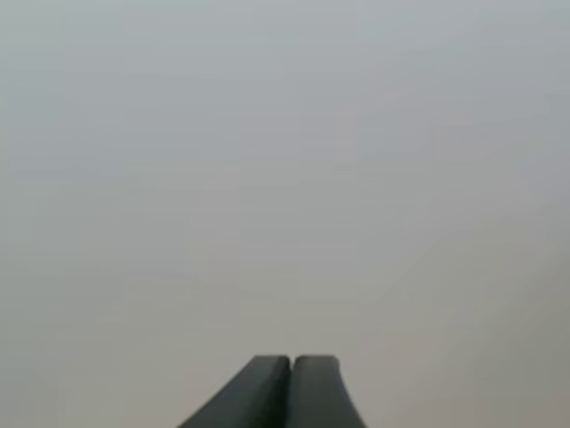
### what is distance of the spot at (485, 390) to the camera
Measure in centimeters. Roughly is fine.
About 55 centimeters from the camera.

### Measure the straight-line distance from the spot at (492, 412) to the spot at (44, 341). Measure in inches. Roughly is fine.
I'd say 14 inches.

